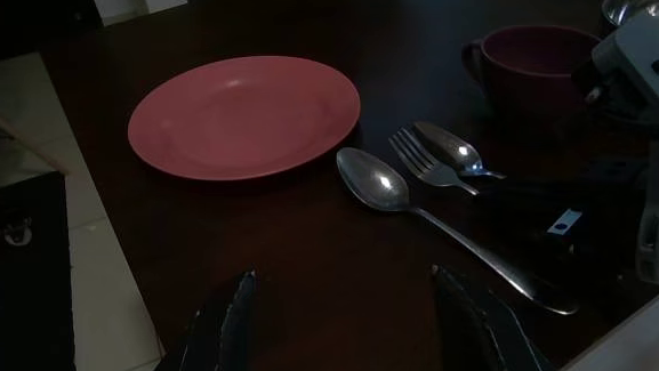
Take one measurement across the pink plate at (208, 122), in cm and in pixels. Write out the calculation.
Real size ≈ 20.7 cm
Opposite edges: (128, 134), (358, 101)
Size in pixels = √((358 - 128)² + (134 - 101)²) = 232 px
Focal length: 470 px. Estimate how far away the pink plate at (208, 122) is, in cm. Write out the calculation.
Depth = focal length × real size / size in pixels = 470 × 20.7 / 232 = 41.9 cm
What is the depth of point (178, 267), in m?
0.316
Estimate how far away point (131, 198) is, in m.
0.374
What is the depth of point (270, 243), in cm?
32.4
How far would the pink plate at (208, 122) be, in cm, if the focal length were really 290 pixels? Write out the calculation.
Depth = focal length × real size / size in pixels = 290 × 20.7 / 232 = 25.9 cm
